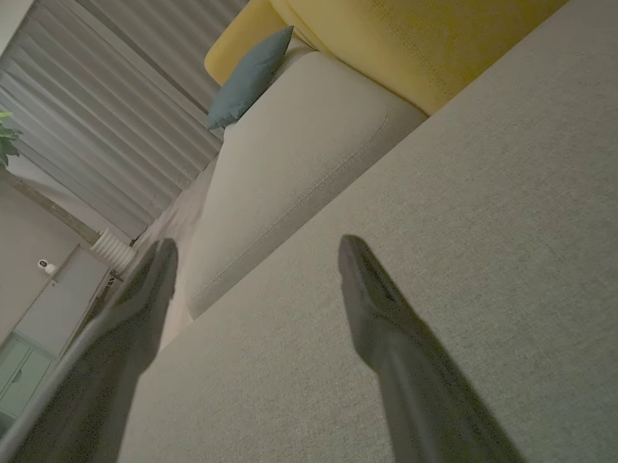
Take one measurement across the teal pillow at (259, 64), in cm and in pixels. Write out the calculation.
Actual size: about 51.4 cm
Endpoints: (217, 127), (284, 29)
Size in the image = sqrt((284 - 217)^2 + (127 - 29)^2) = 119 px
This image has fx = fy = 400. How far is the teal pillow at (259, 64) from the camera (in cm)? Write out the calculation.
Depth = focal length * actual size / size in the image = 400 * 51.4 / 119 = 172.8 cm
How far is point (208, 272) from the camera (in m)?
0.77
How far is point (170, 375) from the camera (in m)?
0.50
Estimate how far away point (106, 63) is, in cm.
368.5
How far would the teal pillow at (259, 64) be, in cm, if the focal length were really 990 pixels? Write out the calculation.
Depth = focal length * actual size / size in the image = 990 * 51.4 / 119 = 427.6 cm
